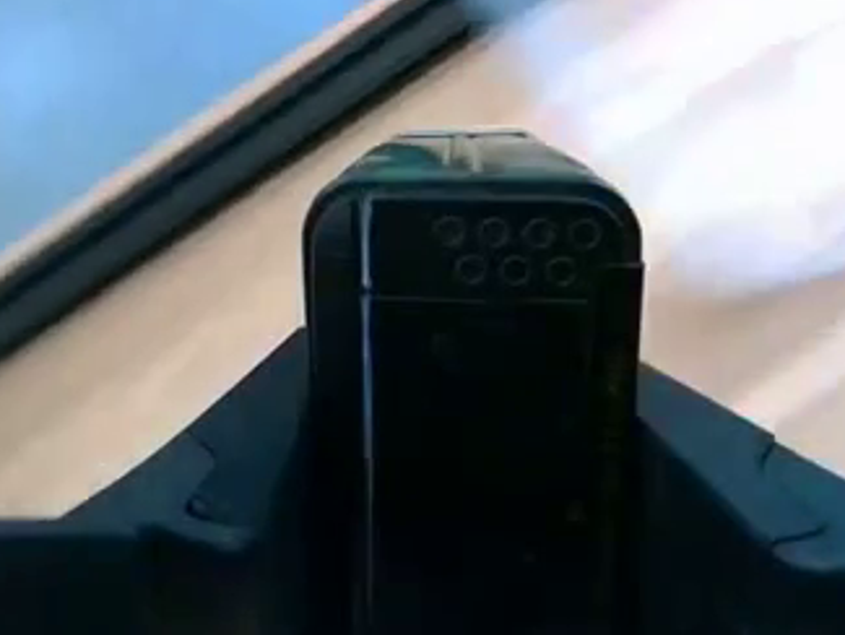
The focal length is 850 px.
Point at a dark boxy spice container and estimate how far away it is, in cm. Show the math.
Position in the image: (474, 433)
Opposite edges: (308, 408), (635, 408)
Size in pixels = 635 − 308 = 327 px
Real size ≈ 3.1 cm
Depth = focal length × real size / size in pixels = 850 × 3.1 / 327 = 8.1 cm
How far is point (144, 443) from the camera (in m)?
0.280
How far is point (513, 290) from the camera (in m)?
0.076
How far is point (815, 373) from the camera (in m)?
0.248
